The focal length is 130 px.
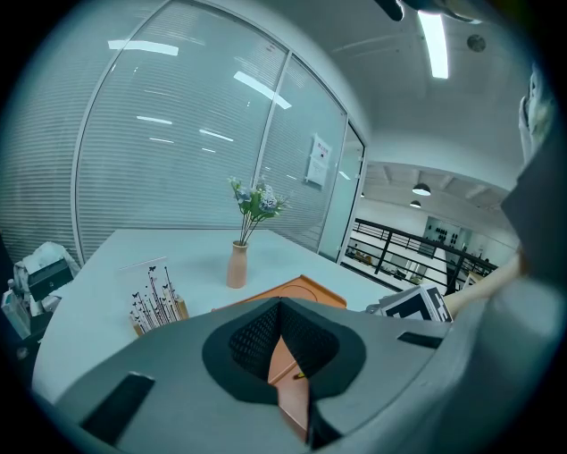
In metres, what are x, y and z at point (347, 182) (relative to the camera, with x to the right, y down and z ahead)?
(1.075, -0.742, 2.071)

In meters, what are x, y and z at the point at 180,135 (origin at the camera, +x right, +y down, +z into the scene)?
(-0.561, -0.502, 0.547)

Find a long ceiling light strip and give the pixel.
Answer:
[434, 44]

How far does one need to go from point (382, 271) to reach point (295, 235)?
2315mm

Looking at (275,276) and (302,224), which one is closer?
(275,276)

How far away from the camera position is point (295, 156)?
1120mm

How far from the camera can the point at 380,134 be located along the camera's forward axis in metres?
2.041

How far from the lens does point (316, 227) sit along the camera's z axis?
1.662 meters

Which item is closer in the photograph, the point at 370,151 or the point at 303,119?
the point at 303,119

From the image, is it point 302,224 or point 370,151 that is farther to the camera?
point 370,151

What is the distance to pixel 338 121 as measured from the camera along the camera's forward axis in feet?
4.585

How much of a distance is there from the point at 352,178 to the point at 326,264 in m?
2.086

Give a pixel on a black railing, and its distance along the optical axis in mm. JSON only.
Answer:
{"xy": [399, 248], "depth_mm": 2281}

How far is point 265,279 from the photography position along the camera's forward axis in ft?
1.426

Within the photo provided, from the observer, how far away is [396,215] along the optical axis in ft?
9.070

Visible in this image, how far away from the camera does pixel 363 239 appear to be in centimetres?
281.2

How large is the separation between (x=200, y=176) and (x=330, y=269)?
34.39 inches

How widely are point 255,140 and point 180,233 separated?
0.764m

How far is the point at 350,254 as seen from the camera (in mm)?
2952
